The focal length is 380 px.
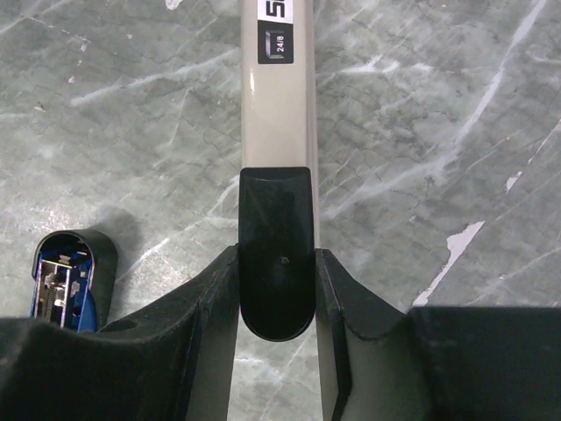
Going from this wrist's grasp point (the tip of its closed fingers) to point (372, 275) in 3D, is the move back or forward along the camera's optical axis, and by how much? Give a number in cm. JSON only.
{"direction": "forward", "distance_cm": 3.6}

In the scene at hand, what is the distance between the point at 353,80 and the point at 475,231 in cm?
9.3

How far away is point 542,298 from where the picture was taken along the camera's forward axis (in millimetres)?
182

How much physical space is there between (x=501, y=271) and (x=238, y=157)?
14.0cm

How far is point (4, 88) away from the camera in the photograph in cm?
18.4

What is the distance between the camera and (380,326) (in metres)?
0.071

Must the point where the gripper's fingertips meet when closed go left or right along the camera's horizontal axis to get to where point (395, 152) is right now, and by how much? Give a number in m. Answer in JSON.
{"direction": "right", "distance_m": 0.054}

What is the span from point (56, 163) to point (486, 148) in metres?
0.206

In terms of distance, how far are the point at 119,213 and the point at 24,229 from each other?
4.9cm

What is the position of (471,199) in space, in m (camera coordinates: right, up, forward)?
(0.092, 0.005, 0.179)

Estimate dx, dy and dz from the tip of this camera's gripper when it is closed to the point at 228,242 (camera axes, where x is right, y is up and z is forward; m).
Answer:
(-0.025, 0.002, 0.038)

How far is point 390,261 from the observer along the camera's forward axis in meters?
0.184

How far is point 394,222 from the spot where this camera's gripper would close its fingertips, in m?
0.065

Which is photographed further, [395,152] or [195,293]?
[395,152]

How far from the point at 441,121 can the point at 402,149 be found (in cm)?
2.2

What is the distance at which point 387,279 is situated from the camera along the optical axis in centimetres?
18.5

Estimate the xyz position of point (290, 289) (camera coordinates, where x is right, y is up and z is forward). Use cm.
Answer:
(0.4, -2.8, 13.6)

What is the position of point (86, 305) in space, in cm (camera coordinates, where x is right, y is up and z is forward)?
(-8.5, -4.2, 16.9)

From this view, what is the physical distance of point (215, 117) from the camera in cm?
18.0

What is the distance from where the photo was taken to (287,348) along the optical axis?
19.2 cm

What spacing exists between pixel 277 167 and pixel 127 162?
0.277 ft

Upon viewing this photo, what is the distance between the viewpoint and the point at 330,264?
0.121 m

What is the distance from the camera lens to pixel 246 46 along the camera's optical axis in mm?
144

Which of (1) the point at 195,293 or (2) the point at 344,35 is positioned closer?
(1) the point at 195,293

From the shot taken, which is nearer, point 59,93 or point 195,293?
point 195,293
